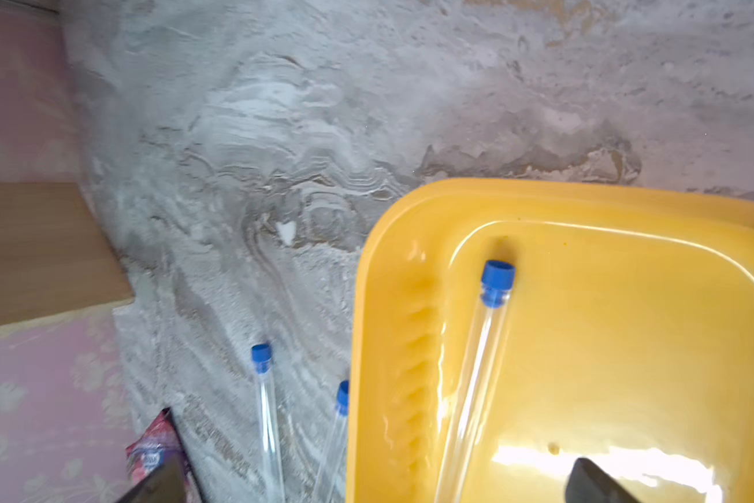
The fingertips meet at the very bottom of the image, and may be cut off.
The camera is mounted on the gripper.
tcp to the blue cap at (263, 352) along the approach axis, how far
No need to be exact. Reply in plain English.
The remaining forward travel before the fingers are even with the blue cap at (263, 352) is 194 millimetres.
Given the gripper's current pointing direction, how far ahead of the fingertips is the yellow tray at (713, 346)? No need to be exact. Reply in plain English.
Depth-wise, along the approach, the yellow tray at (713, 346) lies in front of the fingers by 60 millimetres.
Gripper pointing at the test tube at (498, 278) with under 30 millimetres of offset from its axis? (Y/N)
N
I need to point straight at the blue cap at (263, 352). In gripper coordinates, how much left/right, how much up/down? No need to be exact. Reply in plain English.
The in-plane displacement from the gripper axis to the blue cap at (263, 352) amounts to 91 millimetres left and 119 millimetres down.
